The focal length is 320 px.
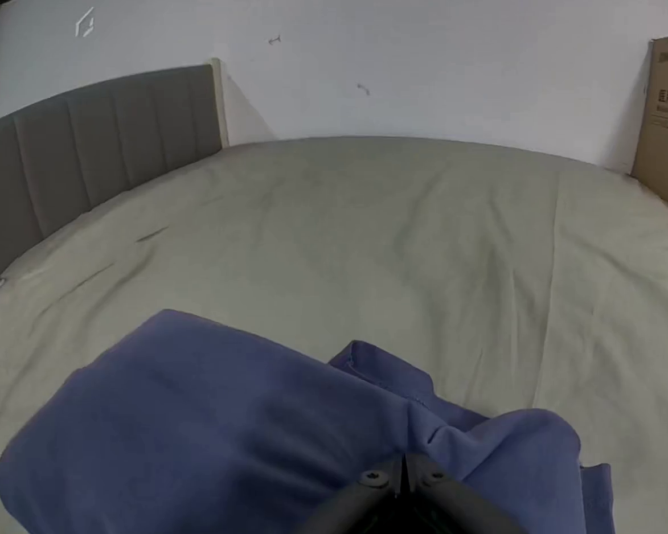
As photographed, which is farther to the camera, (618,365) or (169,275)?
(169,275)

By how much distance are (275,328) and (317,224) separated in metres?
0.174

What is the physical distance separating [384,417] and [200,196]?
55.1 cm

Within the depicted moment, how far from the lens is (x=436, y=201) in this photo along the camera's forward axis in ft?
1.339

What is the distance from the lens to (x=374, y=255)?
0.291 metres

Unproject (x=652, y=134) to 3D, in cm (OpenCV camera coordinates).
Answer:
(87.0, -44.8, 57.3)

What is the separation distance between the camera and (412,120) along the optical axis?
982 millimetres

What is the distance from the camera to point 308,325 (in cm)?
21.8

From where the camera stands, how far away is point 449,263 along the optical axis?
26.8cm

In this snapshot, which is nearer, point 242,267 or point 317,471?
point 317,471

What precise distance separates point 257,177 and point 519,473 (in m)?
0.624

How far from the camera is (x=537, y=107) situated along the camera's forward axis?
2.612 feet

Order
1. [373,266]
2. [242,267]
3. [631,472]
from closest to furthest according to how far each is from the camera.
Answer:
[631,472] → [373,266] → [242,267]

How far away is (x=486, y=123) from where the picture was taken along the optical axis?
2.923 ft

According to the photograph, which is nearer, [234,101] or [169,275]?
[169,275]

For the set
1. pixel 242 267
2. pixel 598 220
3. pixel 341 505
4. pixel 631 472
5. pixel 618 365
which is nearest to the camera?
pixel 341 505

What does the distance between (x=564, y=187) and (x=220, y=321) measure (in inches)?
23.14

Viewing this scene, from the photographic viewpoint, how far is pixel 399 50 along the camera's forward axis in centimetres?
88.6

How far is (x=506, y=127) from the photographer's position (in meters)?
0.867

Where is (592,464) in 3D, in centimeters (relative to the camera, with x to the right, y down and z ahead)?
(12.0, 9.3, 9.9)

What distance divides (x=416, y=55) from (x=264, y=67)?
54.4cm

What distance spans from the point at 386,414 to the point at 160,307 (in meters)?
0.223

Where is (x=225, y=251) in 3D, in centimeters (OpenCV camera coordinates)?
(-11.5, -1.8, 33.5)
